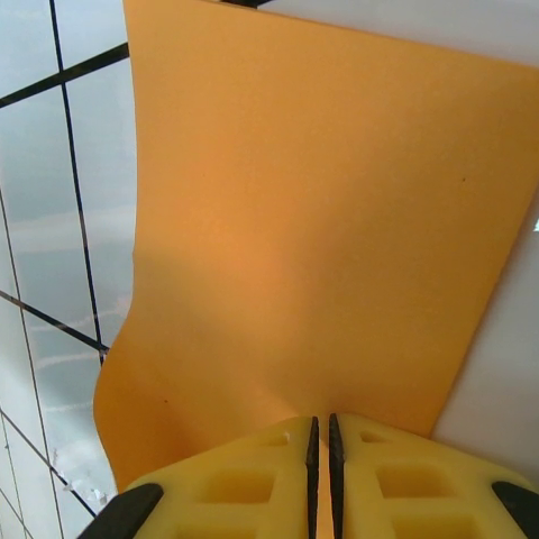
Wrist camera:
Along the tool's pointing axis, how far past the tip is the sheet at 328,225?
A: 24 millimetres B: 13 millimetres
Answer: B: 13 millimetres
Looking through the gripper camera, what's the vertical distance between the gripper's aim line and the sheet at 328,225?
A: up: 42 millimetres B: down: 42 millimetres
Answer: A: up: 42 millimetres
